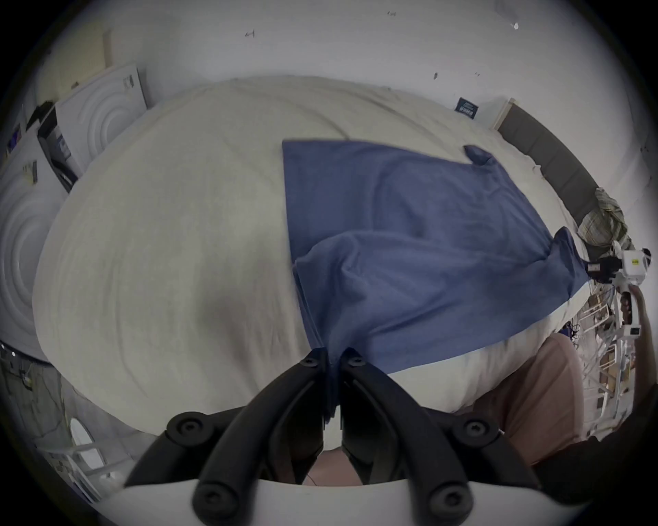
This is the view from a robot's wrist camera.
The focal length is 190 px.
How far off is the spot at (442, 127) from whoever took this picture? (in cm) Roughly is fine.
45
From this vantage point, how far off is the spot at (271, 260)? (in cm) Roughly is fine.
18
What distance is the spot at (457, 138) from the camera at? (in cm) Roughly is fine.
43
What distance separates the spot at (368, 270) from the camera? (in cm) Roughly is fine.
17
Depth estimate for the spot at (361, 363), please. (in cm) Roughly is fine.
8
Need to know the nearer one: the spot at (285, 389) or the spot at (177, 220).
spot at (285, 389)
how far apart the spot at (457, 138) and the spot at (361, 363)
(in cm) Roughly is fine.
67
